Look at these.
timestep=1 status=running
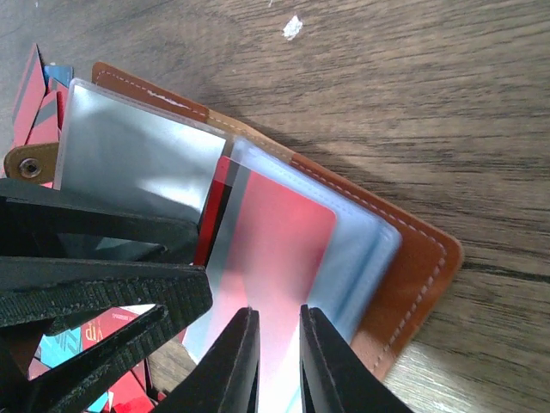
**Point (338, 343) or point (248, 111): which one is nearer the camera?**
Point (338, 343)

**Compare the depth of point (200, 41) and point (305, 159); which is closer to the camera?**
Point (305, 159)

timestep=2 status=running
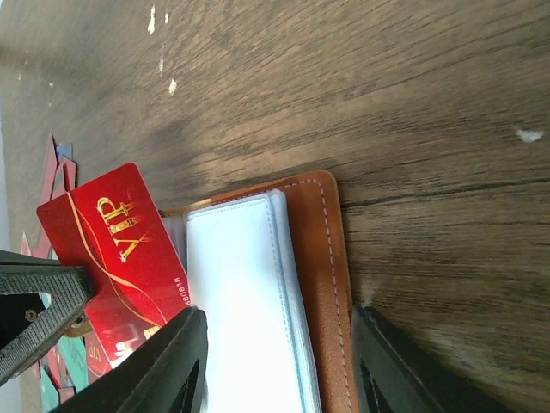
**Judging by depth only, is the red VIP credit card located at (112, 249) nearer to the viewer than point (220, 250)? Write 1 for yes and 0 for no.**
0

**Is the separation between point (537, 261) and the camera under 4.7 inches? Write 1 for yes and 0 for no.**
1

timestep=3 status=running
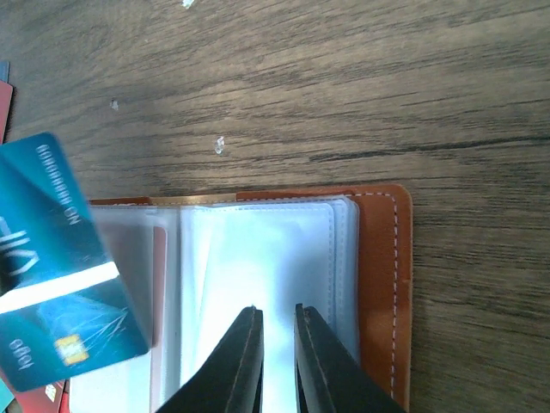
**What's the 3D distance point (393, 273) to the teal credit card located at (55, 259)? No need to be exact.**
4 inches

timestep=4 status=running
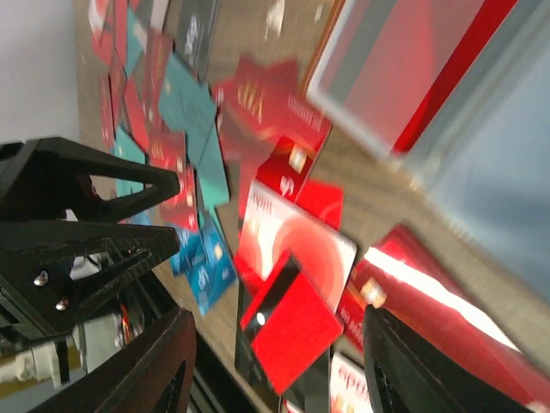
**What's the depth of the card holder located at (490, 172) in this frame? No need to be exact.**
4 inches

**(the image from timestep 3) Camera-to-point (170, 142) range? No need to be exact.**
6 inches

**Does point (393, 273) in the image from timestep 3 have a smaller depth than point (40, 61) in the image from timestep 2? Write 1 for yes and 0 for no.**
1

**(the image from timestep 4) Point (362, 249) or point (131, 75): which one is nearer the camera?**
Point (362, 249)

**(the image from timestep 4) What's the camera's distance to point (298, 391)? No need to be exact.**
8 inches

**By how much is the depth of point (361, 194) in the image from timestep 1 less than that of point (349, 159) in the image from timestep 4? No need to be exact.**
2 inches

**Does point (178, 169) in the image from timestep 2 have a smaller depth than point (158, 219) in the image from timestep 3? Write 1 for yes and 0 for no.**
0

